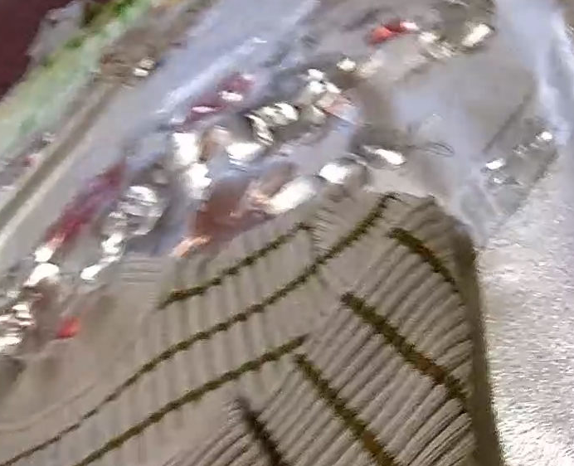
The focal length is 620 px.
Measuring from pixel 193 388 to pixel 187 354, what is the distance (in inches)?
0.80

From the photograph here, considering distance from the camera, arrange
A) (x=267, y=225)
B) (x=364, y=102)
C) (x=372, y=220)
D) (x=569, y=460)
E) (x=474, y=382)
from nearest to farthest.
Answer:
(x=569, y=460), (x=474, y=382), (x=372, y=220), (x=267, y=225), (x=364, y=102)

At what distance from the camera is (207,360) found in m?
0.246

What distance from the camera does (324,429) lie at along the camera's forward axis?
0.188 meters

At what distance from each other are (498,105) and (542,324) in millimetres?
115

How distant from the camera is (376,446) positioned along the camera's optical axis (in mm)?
173

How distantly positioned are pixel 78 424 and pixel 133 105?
15.64 inches

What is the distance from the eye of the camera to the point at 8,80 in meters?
2.026

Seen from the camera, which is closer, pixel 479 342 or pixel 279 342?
pixel 479 342

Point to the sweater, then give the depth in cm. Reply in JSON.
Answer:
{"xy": [311, 392], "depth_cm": 20.1}

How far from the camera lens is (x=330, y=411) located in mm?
191

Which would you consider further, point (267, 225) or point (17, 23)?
point (17, 23)

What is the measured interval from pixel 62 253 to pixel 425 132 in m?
0.288

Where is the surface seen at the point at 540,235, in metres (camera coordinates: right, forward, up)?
(0.086, 0.199, 0.002)

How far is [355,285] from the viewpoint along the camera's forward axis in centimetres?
22.3

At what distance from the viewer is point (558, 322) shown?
0.570ft

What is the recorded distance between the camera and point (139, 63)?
0.691m

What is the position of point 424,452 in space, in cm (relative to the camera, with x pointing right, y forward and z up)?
(3.9, 16.1, -5.9)
